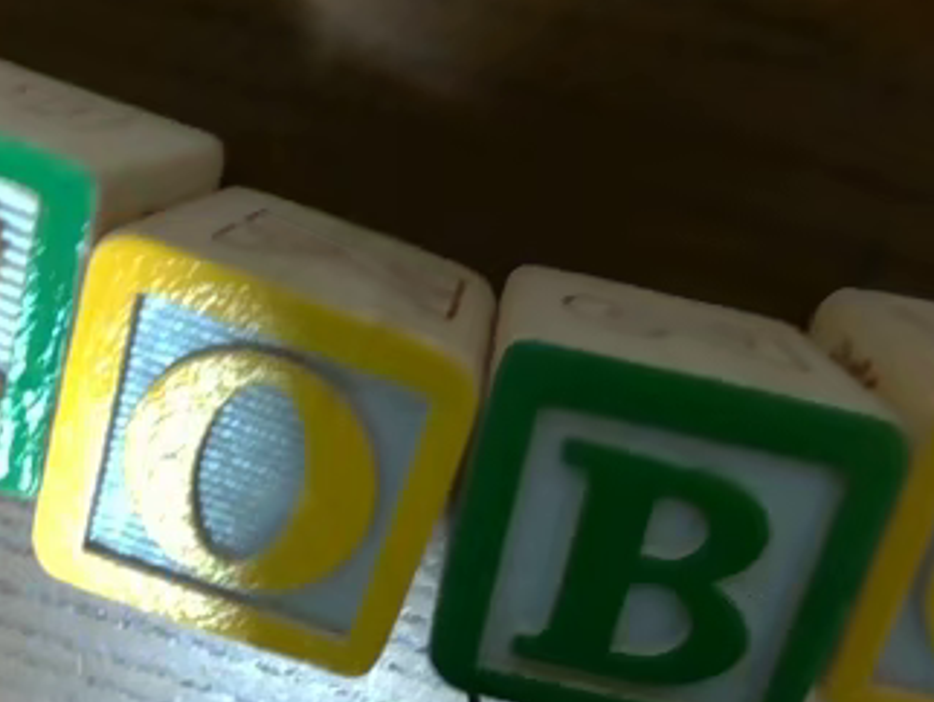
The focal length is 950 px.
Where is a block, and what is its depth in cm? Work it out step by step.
Pixel: (685, 471)
Edge pixels: (467, 471), (866, 559)
Size in the image = √((866 − 467)² + (559 − 471)²) = 409 px
Physical size ≈ 3.0 cm
Distance = focal length × physical size / size in the image = 950 × 3.0 / 409 = 7.0 cm
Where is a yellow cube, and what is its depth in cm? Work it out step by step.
Pixel: (279, 343)
Edge pixels: (68, 356), (450, 484)
Size in the image = √((450 − 68)² + (484 − 356)²) = 403 px
Physical size ≈ 3.0 cm
Distance = focal length × physical size / size in the image = 950 × 3.0 / 403 = 7.1 cm
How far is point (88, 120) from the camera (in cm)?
7.8
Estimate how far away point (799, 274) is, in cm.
9.2
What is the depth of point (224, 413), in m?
0.070
